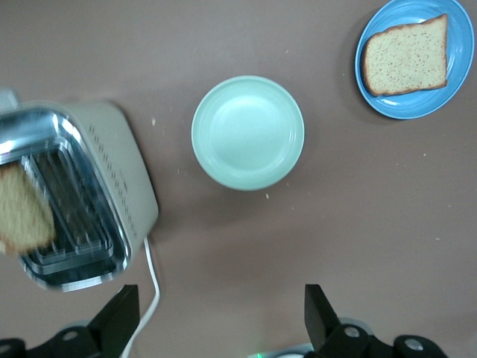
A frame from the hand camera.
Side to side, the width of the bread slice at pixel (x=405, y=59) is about 140 mm.
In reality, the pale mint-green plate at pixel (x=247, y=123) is 199 mm wide.
